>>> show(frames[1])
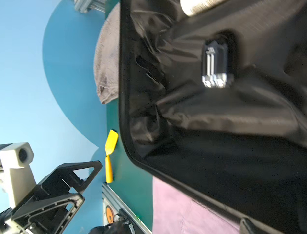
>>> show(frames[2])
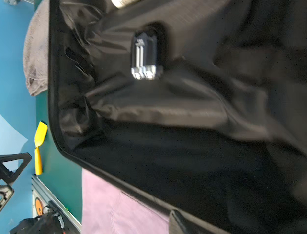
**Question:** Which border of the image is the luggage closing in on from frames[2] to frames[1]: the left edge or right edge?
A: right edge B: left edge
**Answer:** A

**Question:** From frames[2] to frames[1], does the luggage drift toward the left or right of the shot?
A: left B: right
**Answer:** B

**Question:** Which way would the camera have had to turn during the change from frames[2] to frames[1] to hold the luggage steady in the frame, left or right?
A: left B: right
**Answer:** B

